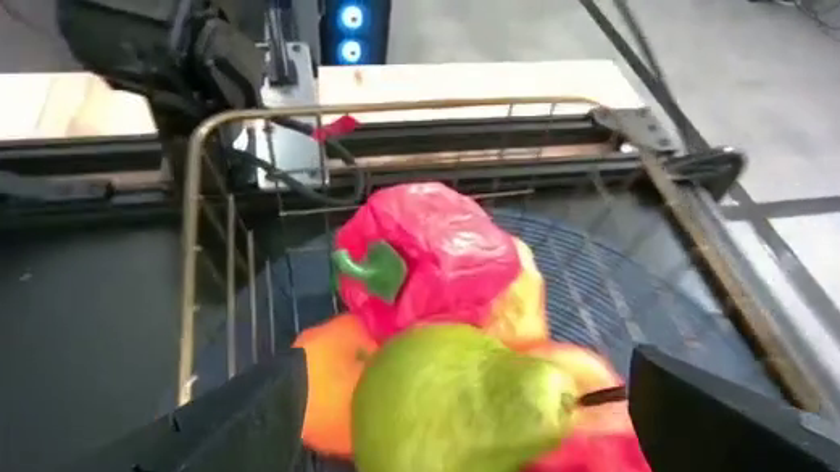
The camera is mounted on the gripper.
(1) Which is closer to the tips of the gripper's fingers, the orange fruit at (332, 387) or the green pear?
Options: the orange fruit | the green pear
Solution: the green pear
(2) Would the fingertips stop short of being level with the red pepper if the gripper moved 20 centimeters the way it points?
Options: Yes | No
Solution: No
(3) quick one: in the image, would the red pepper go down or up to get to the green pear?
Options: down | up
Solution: down
